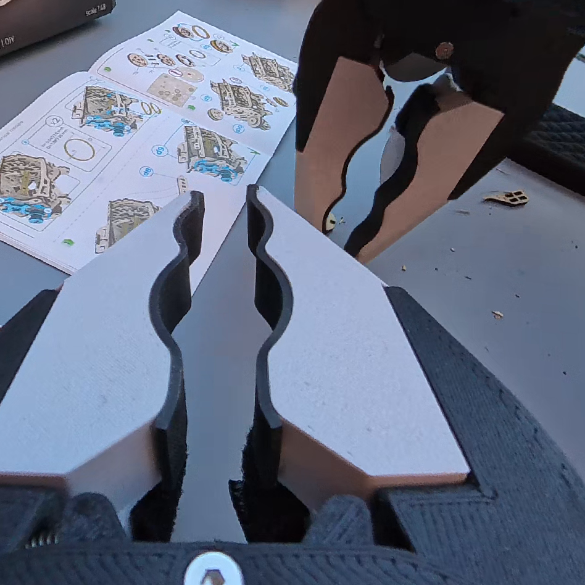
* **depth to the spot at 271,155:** 32.4 cm
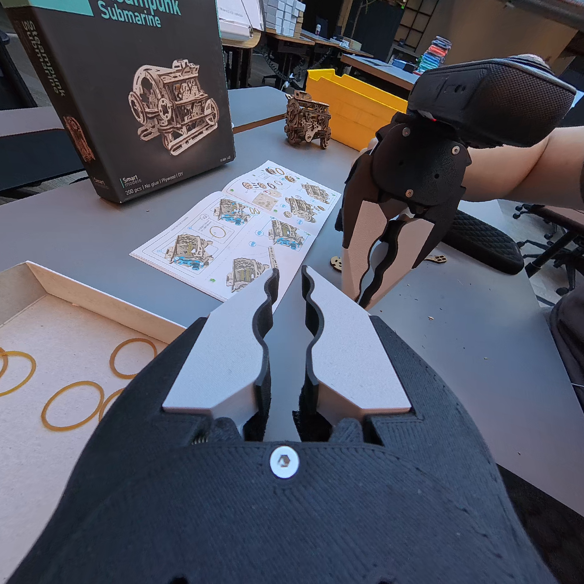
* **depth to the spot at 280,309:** 23.1 cm
